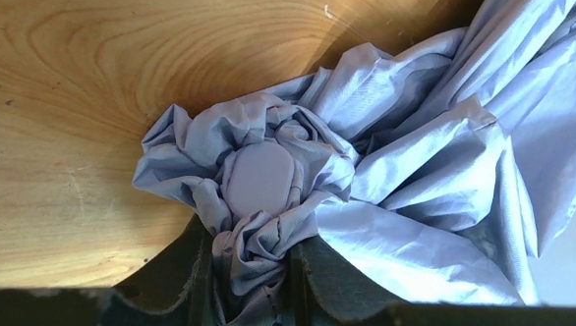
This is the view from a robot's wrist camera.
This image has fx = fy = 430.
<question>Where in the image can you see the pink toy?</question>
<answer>I'd need a view that shows the pink toy, and this one doesn't.</answer>
<question>Between pixel column 307, row 106 and the round cap seen at column 259, row 178, how far is it (cm)? Answer in a sentence.</question>
<answer>I get 3.8 cm.</answer>
